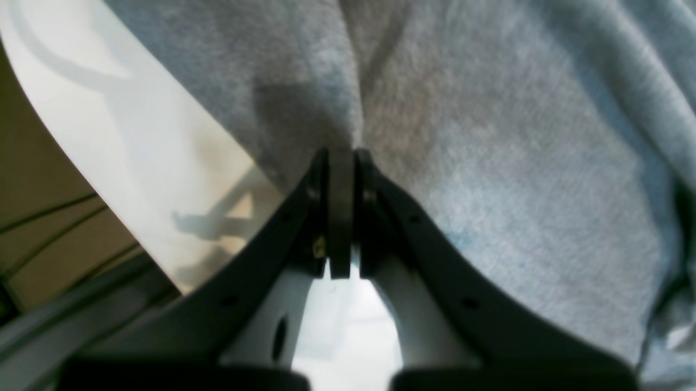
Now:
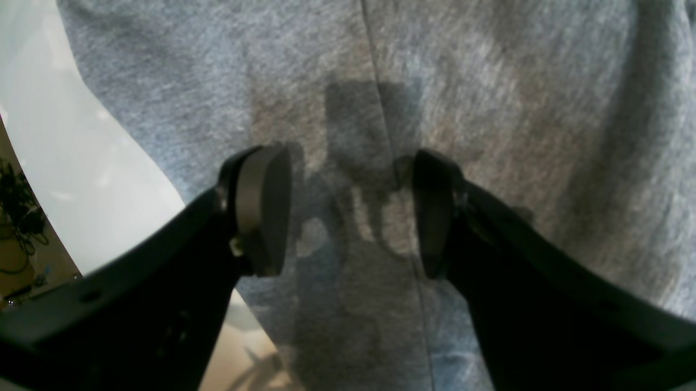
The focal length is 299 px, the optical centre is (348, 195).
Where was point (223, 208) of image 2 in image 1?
on the gripper
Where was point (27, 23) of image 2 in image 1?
out of view
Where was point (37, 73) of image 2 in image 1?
out of view
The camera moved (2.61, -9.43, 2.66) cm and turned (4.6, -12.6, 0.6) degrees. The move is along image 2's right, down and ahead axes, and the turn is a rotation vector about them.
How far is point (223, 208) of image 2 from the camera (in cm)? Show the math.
Match in image 1: it moves with the camera, so can't triangulate
Depth ≈ 8.1 cm
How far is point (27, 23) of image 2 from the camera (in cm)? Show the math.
Match in image 1: out of view, so can't triangulate
Depth ≈ 17.5 cm
